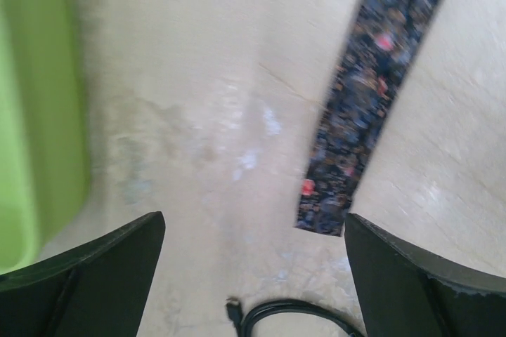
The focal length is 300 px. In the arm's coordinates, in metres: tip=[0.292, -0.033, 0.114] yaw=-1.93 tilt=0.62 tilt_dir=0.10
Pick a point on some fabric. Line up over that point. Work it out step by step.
Fabric: pixel (391, 20)
Where the gripper would land: (297, 165)
Offset right in the picture ≈ 0.059 m
Offset up in the picture ≈ 0.103 m
Picture right, in the arm's axes = (cos(yaw), sin(yaw)) = (cos(-1.93), sin(-1.93)) = (-0.352, -0.936)
Picture up, in the arm's axes = (-sin(yaw), cos(yaw)) = (0.936, -0.352)
Move = offset right * picture right + offset up * picture up = 0.059 * (-0.352, -0.936) + 0.103 * (0.936, -0.352) = (0.076, -0.091) m
Goal = tip + move = (0.292, -0.033) + (0.076, -0.091) = (0.368, -0.124) m
Length of the move = sqrt(0.076^2 + (-0.091)^2) = 0.119 m
Already lined up (within 0.02 m)? 0.119 >= 0.02, so no
